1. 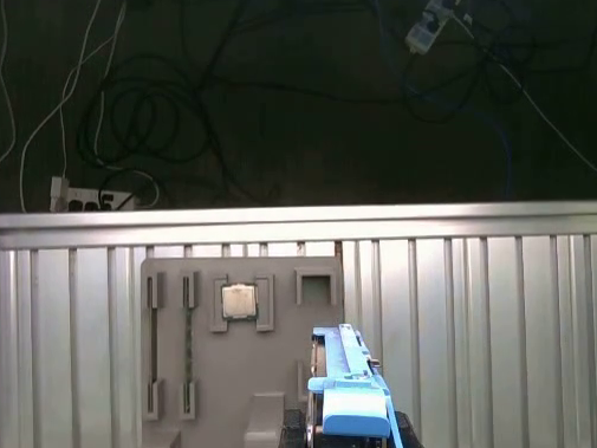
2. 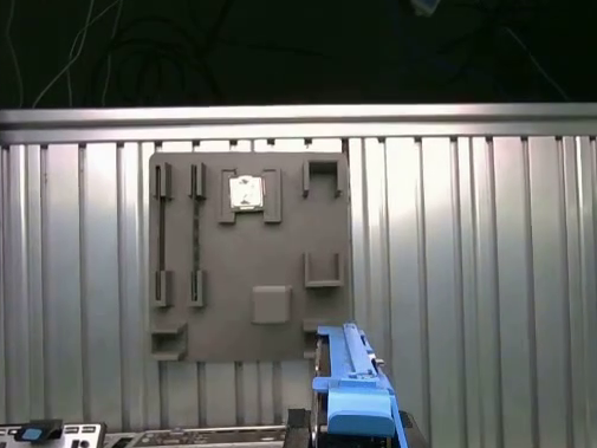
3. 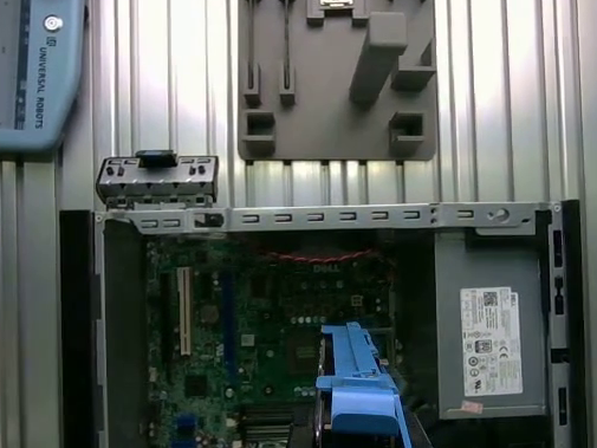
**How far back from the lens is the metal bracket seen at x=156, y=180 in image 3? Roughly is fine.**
36 centimeters

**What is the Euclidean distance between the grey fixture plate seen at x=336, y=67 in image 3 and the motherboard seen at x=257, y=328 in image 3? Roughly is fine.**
28 centimeters

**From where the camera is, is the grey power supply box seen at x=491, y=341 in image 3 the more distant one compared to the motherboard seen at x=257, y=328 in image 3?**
no

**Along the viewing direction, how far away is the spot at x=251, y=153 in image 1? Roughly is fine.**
135 centimeters

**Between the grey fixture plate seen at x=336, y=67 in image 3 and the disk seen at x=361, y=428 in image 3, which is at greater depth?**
the grey fixture plate

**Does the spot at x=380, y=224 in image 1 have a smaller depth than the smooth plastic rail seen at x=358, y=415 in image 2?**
no

